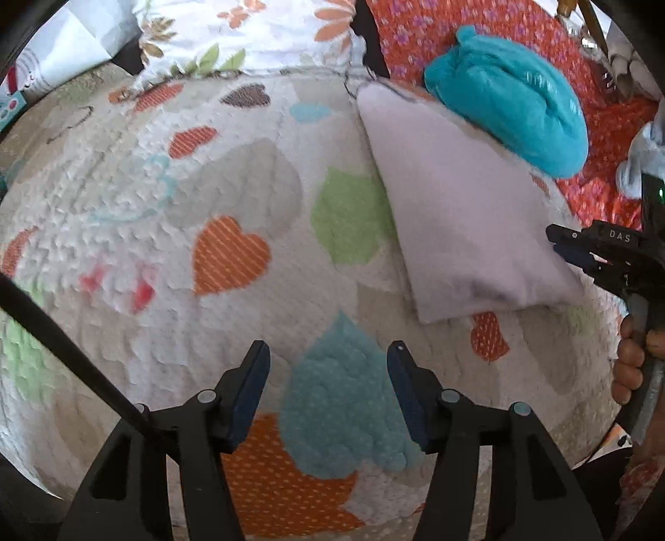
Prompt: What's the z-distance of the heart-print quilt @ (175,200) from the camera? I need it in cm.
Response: 17.8 cm

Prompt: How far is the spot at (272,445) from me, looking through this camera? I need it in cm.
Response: 11.0 cm

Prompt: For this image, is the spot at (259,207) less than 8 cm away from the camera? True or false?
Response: false

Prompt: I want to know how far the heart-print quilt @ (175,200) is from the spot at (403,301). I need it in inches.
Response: 7.6 in

